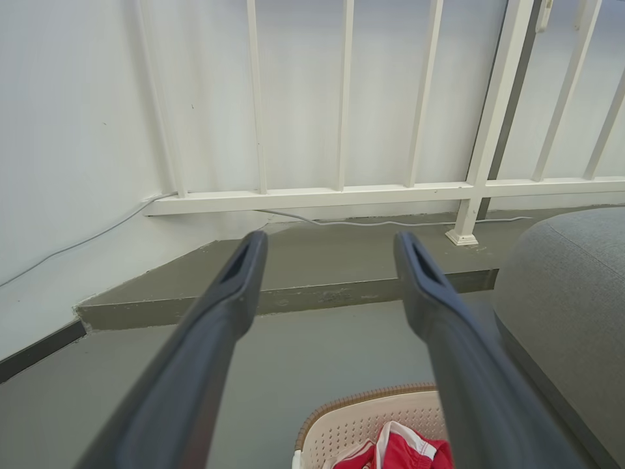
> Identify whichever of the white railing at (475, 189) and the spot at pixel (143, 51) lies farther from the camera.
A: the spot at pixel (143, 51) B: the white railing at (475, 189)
B
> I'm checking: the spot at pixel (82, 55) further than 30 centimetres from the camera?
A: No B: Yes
B
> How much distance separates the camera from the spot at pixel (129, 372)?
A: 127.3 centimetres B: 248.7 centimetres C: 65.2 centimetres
C
